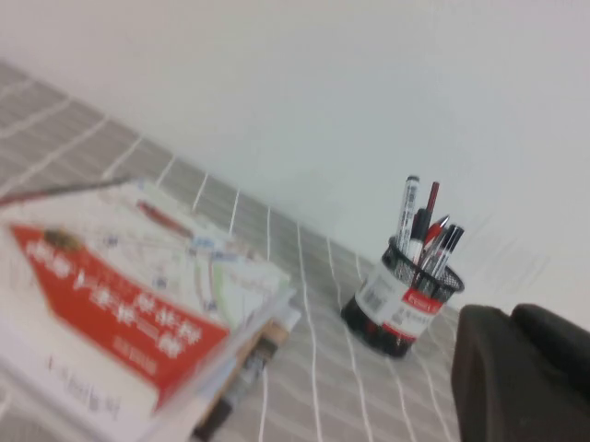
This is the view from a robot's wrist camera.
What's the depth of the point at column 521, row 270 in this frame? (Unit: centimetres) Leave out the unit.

81.8

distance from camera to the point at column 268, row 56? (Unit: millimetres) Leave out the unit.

706

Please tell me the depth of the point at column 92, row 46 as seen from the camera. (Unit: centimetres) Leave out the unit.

70.2

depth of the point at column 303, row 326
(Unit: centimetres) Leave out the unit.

52.1

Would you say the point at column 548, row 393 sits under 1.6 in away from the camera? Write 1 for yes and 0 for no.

0

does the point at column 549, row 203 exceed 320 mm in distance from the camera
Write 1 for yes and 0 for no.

1

